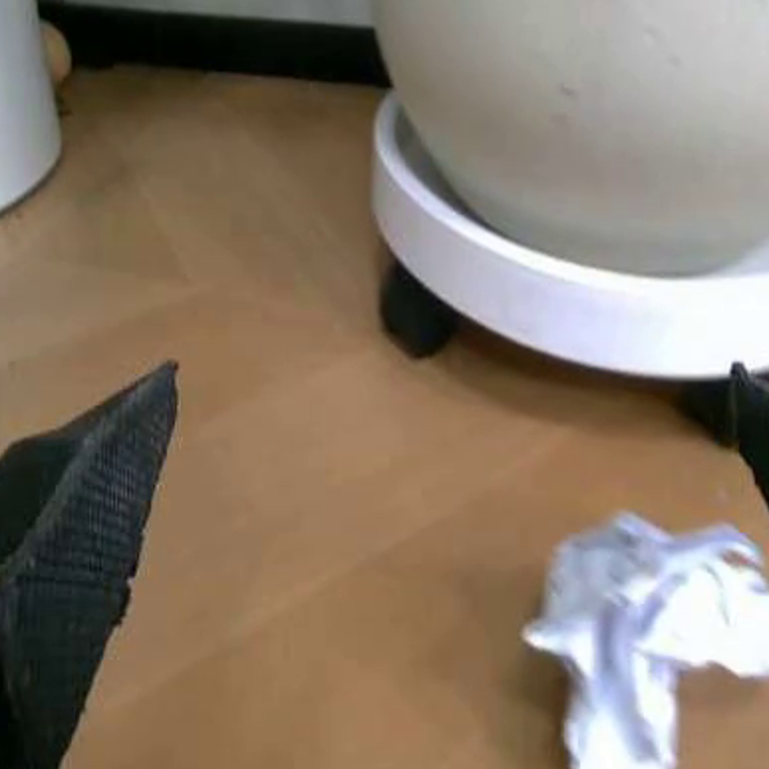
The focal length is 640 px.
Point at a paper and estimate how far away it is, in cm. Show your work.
Position in the image: (648, 603)
Edges: (566, 722), (756, 547)
Span in the image = √((756 − 566)² + (722 − 547)²) = 258 px
True span ≈ 11.3 cm
Distance = focal length × true span / span in the image = 640 × 11.3 / 258 = 28.0 cm
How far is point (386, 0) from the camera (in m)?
0.417
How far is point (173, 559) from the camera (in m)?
0.377
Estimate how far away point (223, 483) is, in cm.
41.5
